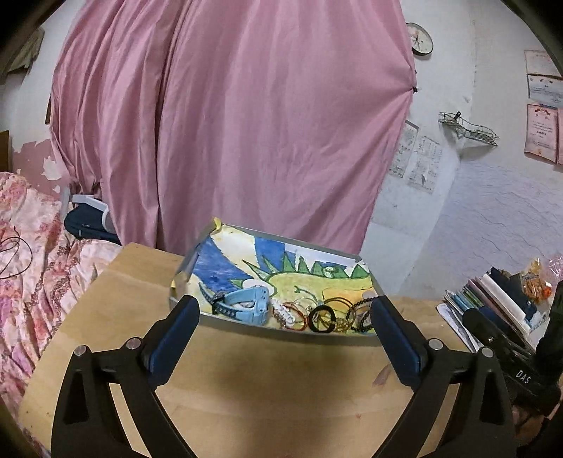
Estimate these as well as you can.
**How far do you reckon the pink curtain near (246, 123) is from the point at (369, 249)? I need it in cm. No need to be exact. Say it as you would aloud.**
Eighty-four centimetres.

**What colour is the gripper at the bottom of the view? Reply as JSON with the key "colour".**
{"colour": "black"}

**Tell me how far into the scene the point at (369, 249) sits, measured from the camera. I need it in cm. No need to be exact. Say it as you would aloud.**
One hundred six centimetres.

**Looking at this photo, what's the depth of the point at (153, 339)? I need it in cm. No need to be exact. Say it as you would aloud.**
Seven centimetres.

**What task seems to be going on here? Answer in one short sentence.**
The gripper seems to be handling or sorting bracelets and bands in a tray.

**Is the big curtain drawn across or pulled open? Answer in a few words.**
Drawn across

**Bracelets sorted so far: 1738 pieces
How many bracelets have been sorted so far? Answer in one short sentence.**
So far, 1738 pieces have been sorted.

